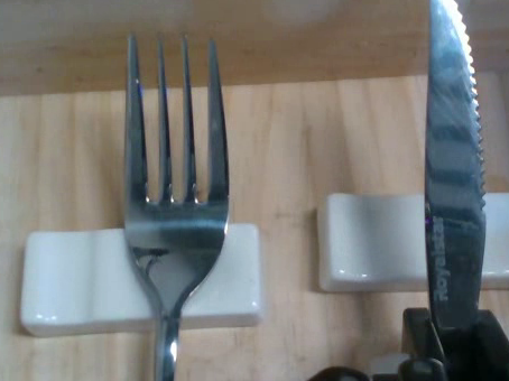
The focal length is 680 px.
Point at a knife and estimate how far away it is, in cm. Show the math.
Pixel: (455, 193)
Edges: (425, 149), (481, 149)
Apparent span = 481 - 425 = 56 px
True span ≈ 1.4 cm
Depth = focal length × true span / apparent span = 680 × 1.4 / 56 = 17.0 cm
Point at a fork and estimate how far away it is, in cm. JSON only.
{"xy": [172, 216], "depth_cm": 21.8}
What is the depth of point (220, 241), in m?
0.22
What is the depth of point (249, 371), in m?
0.23
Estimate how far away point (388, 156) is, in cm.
25.6
